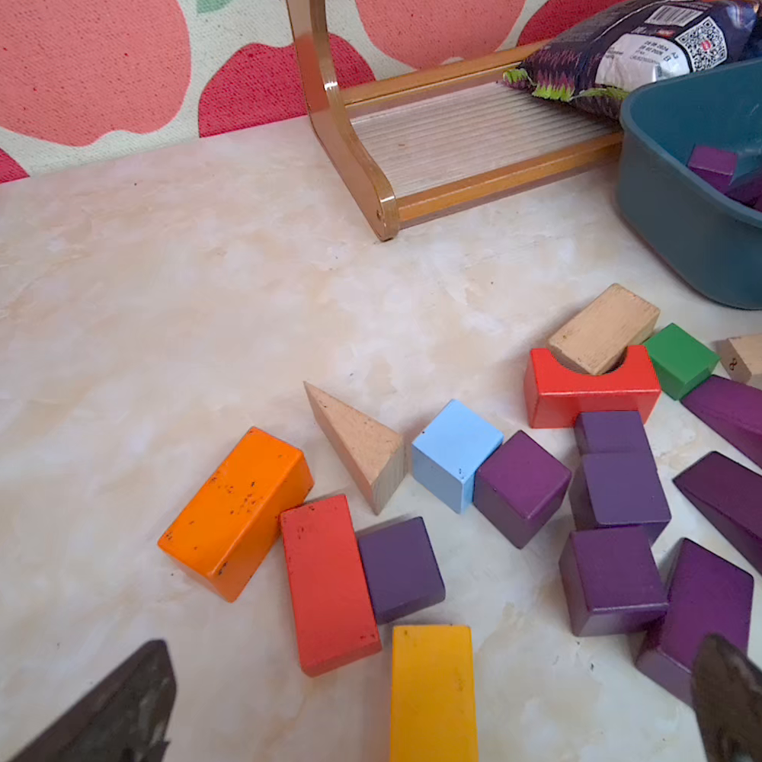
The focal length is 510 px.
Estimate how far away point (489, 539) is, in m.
0.226
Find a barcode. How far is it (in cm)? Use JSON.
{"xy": [676, 16], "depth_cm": 37.7}
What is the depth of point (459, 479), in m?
0.212
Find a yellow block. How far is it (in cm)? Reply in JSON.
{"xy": [432, 696], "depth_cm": 17.6}
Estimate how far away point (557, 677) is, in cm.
19.3
